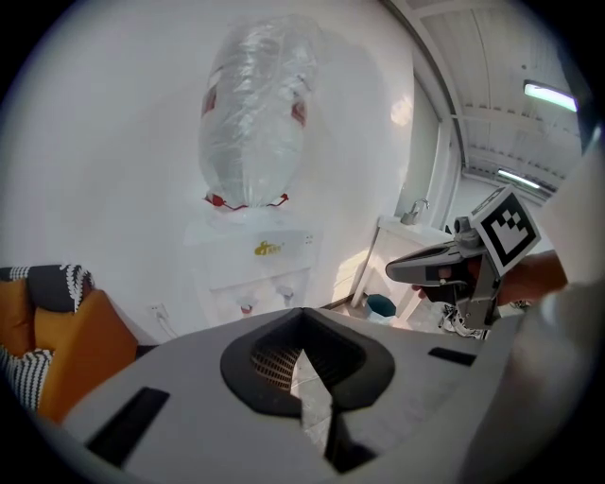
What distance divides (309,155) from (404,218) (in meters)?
1.006

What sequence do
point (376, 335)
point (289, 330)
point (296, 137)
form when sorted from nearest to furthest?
point (376, 335) → point (289, 330) → point (296, 137)

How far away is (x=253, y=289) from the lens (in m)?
0.337

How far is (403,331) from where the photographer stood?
0.064 meters

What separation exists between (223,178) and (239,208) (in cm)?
8.1

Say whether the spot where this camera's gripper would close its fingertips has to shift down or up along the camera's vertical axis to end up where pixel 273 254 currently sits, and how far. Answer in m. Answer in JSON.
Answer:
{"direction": "up", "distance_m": 0.024}

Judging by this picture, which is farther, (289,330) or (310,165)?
(310,165)

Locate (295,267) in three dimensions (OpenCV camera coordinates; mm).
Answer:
(-13, 66, 336)

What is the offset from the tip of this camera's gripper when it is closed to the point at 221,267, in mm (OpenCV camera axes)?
(-150, -5, 125)

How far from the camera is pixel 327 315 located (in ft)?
0.310

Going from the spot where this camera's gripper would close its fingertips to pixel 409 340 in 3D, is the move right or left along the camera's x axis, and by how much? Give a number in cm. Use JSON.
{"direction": "right", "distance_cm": 4.9}

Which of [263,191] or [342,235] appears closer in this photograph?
[263,191]

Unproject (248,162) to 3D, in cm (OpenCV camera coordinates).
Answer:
(-9.8, -14.6, 23.8)

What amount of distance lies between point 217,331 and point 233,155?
270 millimetres

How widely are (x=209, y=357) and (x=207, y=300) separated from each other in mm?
254

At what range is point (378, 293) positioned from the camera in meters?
1.021

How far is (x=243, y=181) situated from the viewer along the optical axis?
0.846ft

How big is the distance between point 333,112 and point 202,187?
60.2 cm

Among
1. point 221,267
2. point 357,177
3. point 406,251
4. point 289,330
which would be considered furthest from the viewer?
point 406,251

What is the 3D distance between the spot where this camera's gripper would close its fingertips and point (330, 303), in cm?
109.6

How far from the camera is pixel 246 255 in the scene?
253 mm

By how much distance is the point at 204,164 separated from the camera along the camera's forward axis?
0.781 feet

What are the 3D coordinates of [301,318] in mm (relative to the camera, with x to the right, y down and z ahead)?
(0, 58, 98)

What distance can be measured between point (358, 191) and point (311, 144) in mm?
375

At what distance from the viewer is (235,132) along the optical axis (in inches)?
8.05

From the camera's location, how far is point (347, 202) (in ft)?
2.379

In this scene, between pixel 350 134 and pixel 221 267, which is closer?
pixel 221 267
